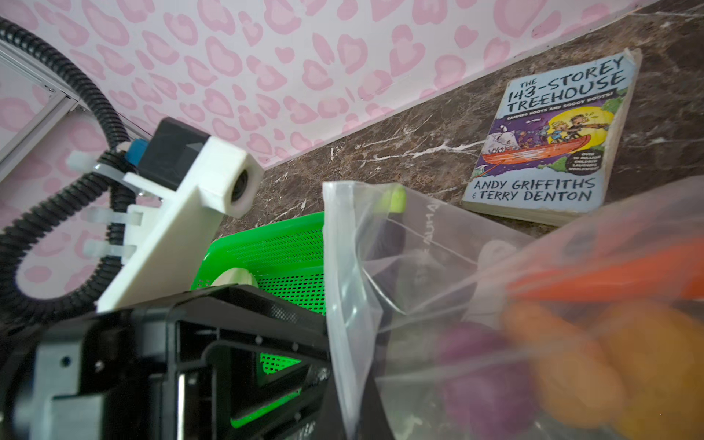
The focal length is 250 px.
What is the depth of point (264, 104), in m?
0.579
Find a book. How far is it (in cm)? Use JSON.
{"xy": [545, 152], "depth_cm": 28.3}
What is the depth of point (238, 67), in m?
0.517
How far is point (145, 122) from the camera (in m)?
0.682
